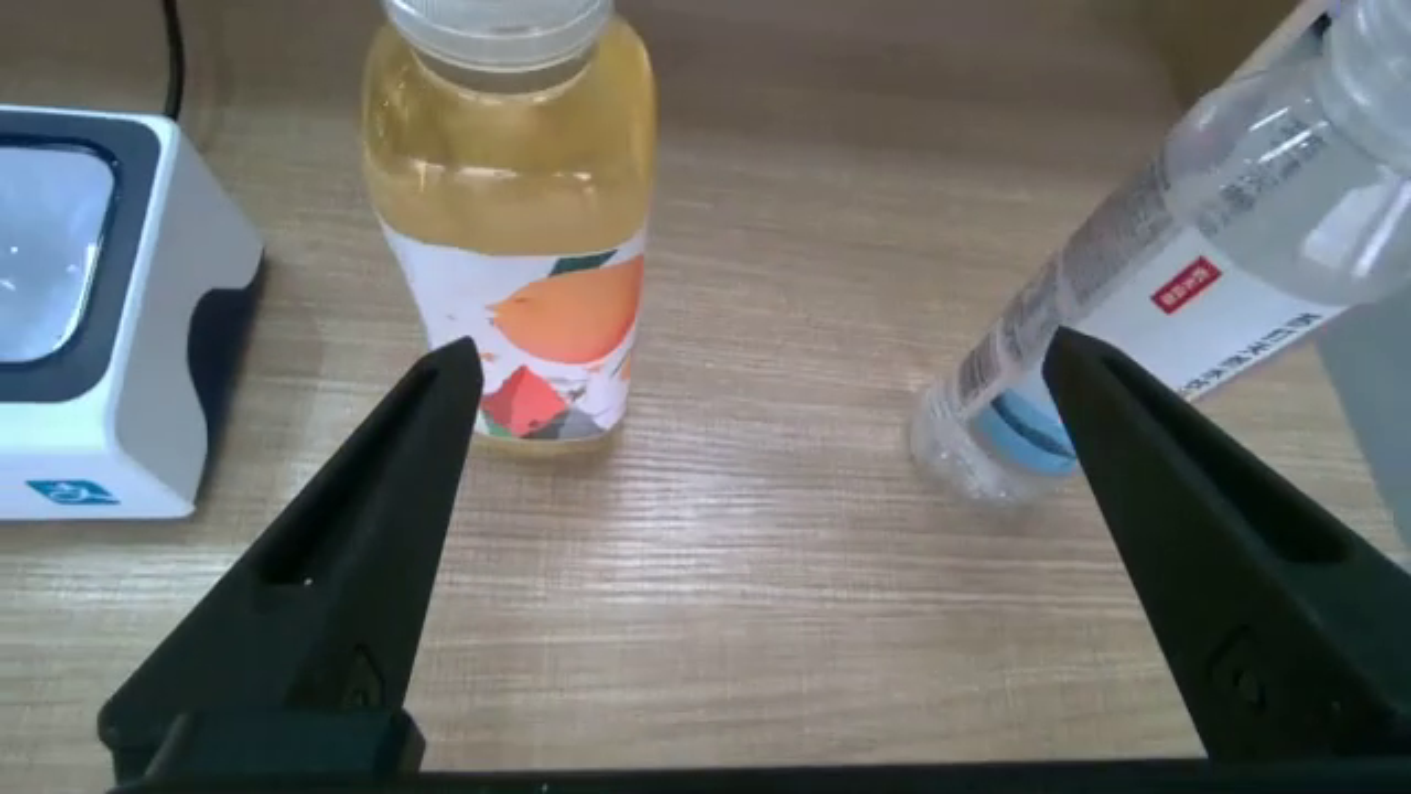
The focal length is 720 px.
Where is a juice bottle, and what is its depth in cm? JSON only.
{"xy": [512, 221], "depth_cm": 15.7}
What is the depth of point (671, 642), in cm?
25.8
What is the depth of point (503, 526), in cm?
26.3
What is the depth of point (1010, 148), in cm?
39.0
